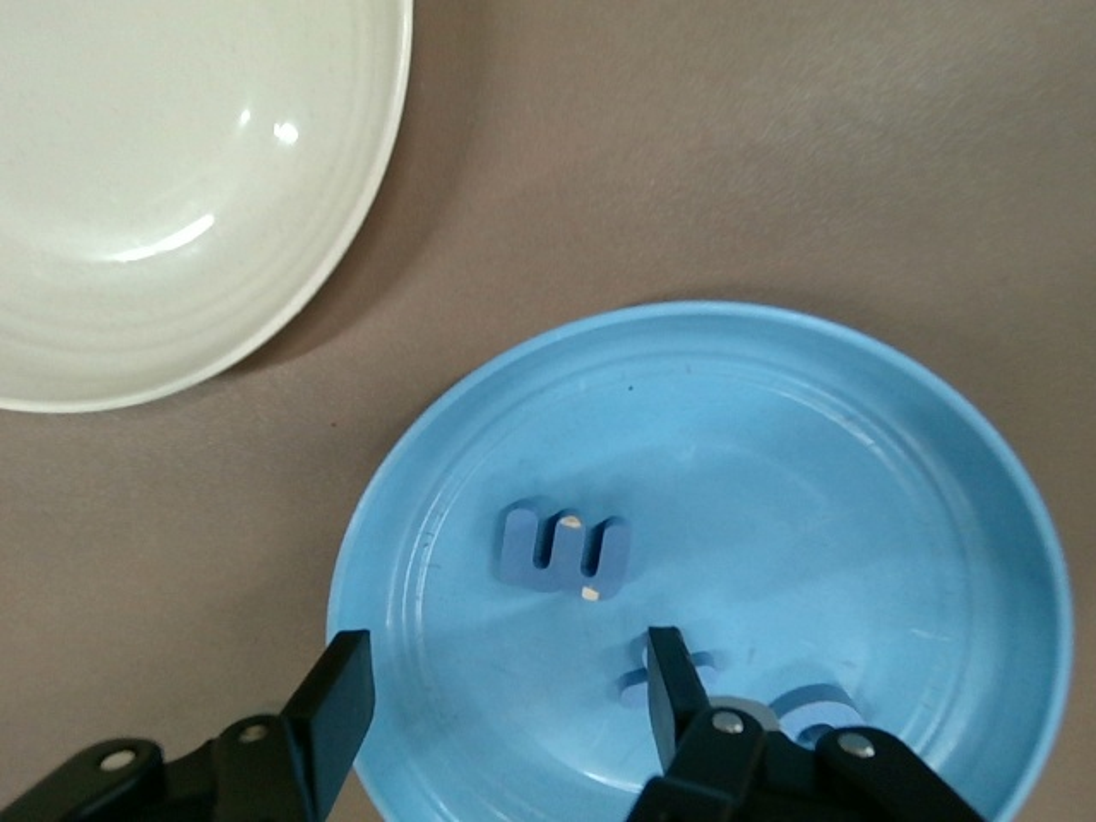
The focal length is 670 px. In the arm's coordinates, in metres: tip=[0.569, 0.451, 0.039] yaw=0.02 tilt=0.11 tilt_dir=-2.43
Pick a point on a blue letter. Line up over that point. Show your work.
Blue letter: pixel (564, 548)
Spot straight below the gripper: (523, 592)
Error right in the picture ≈ 0.012 m
Error up in the picture ≈ 0.015 m
Picture right, in the arm's axes = (cos(yaw), sin(yaw)) = (cos(0.02), sin(0.02)) = (1.000, 0.020)
Picture up, in the arm's axes = (-sin(yaw), cos(yaw)) = (-0.020, 1.000)
Move = error right × picture right + error up × picture up = 0.012 × (1.000, 0.020) + 0.015 × (-0.020, 1.000) = (0.012, 0.015) m
Target = tip + move = (0.569, 0.451) + (0.012, 0.015) = (0.581, 0.466) m
Length of the move = √(0.012² + 0.015²) = 0.019 m
Lined up to begin with (within 0.02 m)? 0.019 < 0.02, so yes
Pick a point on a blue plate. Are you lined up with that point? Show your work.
Blue plate: pixel (855, 463)
Spot straight below the gripper: (523, 592)
Error right in the picture ≈ 0.094 m
Error up in the picture ≈ 0.039 m
Picture right, in the arm's axes = (cos(yaw), sin(yaw)) = (cos(0.02), sin(0.02)) = (1.000, 0.020)
Picture up, in the arm's axes = (-sin(yaw), cos(yaw)) = (-0.020, 1.000)
Move = error right × picture right + error up × picture up = 0.094 × (1.000, 0.020) + 0.039 × (-0.020, 1.000) = (0.093, 0.041) m
Target = tip + move = (0.569, 0.451) + (0.093, 0.041) = (0.662, 0.492) m
Length of the move = √(0.093² + 0.041²) = 0.102 m
Lined up (within 0.02 m)? 0.102 ≥ 0.02, so no
